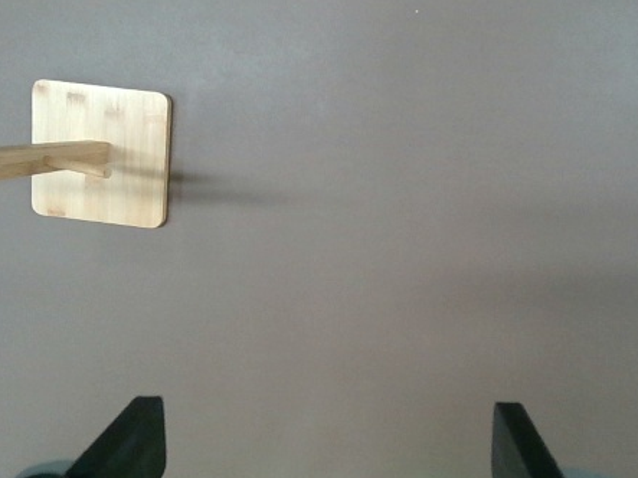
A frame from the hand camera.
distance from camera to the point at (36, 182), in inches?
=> 27.1 inches.
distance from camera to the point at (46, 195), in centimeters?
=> 68.9 centimeters.
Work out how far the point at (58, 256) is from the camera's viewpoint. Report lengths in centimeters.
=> 71.4 centimeters.
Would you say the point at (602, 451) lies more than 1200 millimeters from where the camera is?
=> Nope.
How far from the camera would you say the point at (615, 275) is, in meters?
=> 0.641 meters.
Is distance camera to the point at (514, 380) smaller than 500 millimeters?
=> Nope.
